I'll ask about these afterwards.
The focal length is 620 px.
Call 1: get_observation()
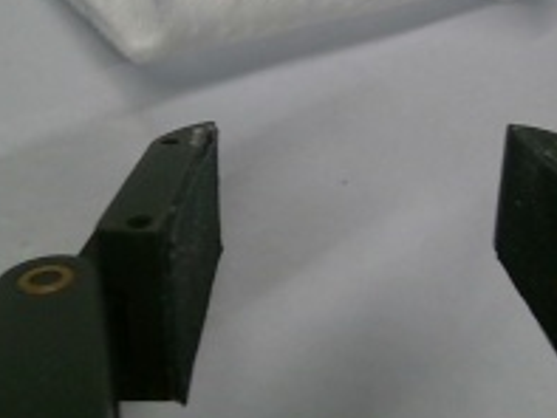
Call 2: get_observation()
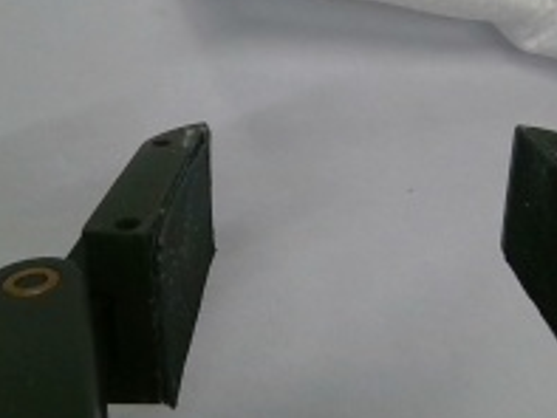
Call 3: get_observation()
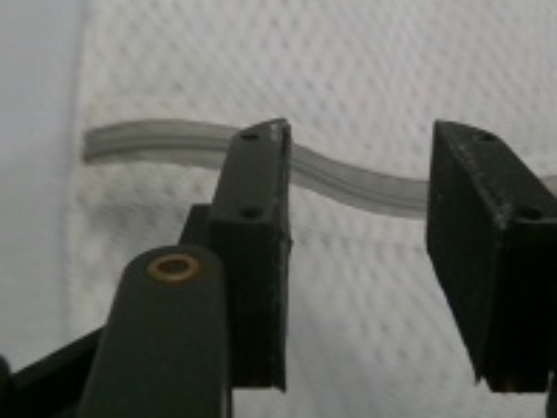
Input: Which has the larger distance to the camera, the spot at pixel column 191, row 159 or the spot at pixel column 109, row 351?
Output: The spot at pixel column 191, row 159
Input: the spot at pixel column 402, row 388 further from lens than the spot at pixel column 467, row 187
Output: Yes
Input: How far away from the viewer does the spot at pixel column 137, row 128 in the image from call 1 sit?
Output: Approx. 12.3 centimetres
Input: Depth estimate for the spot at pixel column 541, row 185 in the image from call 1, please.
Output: Approx. 8.4 centimetres
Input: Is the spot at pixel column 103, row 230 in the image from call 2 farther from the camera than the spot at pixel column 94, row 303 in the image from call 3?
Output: No
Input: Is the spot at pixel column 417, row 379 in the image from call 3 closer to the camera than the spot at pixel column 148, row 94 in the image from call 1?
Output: No
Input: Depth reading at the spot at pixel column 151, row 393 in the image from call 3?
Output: Approx. 5.8 centimetres
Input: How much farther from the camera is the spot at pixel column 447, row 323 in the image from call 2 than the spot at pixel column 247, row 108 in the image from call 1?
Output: 2.3 centimetres
